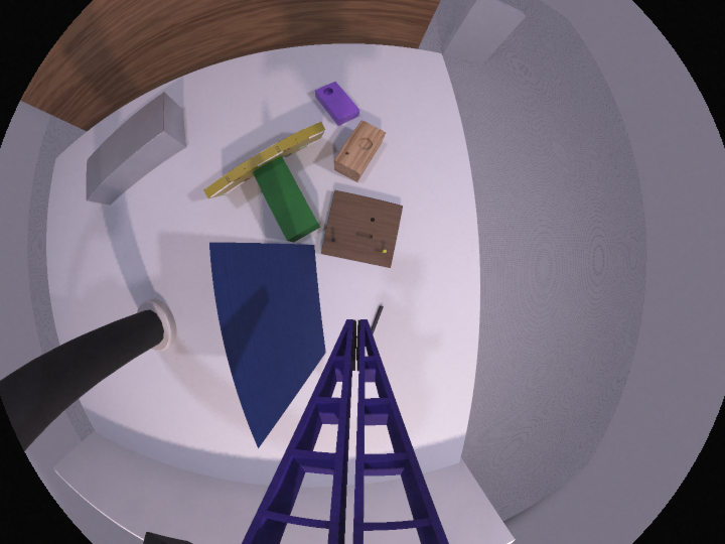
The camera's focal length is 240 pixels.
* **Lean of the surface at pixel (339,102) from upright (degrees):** 90
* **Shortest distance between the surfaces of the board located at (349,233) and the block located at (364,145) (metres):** 0.022
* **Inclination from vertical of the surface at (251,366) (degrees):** 14
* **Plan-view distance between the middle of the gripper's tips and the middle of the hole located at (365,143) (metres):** 0.188
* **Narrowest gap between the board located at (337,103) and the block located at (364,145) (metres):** 0.026
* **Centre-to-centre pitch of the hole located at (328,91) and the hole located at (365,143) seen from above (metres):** 0.119
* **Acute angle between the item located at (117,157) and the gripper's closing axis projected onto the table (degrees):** 19
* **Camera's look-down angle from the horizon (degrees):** 82
